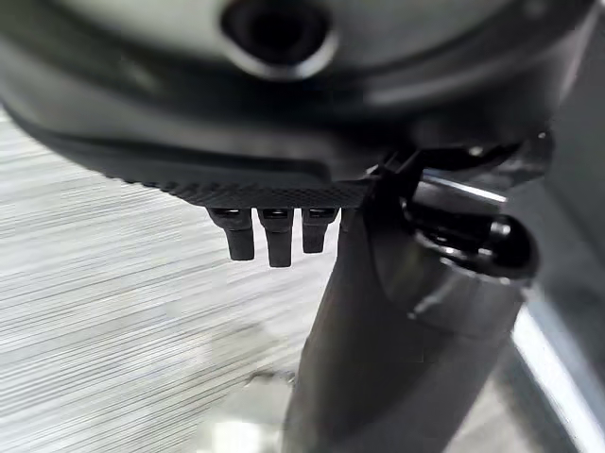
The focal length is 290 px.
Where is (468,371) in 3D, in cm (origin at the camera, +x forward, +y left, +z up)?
(6.5, -3.4, -3.0)

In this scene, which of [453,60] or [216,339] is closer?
[453,60]

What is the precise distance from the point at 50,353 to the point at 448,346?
0.688 meters

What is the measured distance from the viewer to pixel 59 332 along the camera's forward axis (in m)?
0.513

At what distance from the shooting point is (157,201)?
25.66 inches

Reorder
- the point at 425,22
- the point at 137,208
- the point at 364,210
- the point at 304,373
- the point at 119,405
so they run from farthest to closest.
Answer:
1. the point at 137,208
2. the point at 119,405
3. the point at 304,373
4. the point at 364,210
5. the point at 425,22

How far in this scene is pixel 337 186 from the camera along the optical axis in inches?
2.77

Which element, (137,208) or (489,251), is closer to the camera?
(489,251)

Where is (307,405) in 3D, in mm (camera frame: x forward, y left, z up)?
(92, 3, -54)

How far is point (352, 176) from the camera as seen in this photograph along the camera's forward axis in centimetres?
6.2

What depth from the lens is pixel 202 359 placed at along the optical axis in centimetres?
56.5

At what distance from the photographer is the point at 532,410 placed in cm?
54.3

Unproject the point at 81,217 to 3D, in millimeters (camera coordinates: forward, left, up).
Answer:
(594, 485, 41)

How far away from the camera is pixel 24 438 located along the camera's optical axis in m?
0.454

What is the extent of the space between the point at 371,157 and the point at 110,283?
25.92 inches

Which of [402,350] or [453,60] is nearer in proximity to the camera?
[453,60]

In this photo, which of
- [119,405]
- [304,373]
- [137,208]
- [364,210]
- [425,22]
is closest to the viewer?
[425,22]

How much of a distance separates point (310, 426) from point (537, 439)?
2.239ft

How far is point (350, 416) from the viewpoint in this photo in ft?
0.266

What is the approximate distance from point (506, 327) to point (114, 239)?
2.302 ft

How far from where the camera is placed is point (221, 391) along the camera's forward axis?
0.555 metres

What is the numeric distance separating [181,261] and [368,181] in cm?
63.2

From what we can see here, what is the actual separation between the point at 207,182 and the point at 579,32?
73 millimetres
